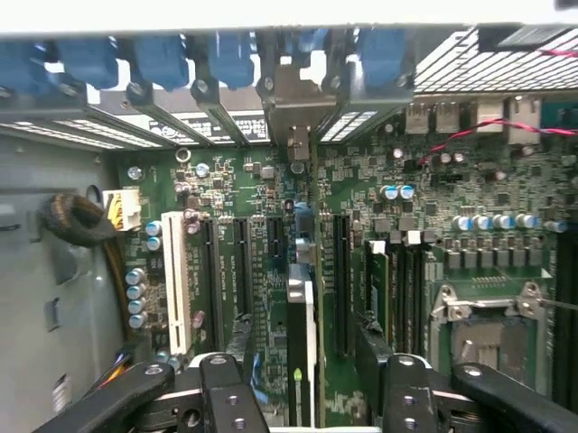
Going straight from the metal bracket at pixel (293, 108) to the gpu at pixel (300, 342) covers 9.9 cm.
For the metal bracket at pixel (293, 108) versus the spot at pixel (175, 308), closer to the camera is the metal bracket at pixel (293, 108).
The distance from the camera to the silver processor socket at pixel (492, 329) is 22.8 cm.
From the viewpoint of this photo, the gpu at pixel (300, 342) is 15.6 cm away.
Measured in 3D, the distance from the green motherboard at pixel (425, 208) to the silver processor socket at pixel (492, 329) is 9.1 cm.
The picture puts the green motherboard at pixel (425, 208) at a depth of 22.2 cm.
